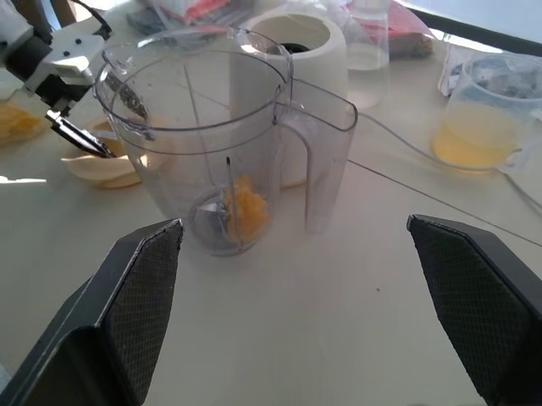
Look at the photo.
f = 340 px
(1) How far is point <156, 331> from where the picture was taken (mm)?
Solution: Around 76 millimeters
(2) What's the distance from my viewpoint to point <428, 150> (mm)?
Solution: Around 408 millimeters
(3) Compute the depth of point <467, 316> in camera coordinates. I need it in mm.
Solution: Around 73 millimeters
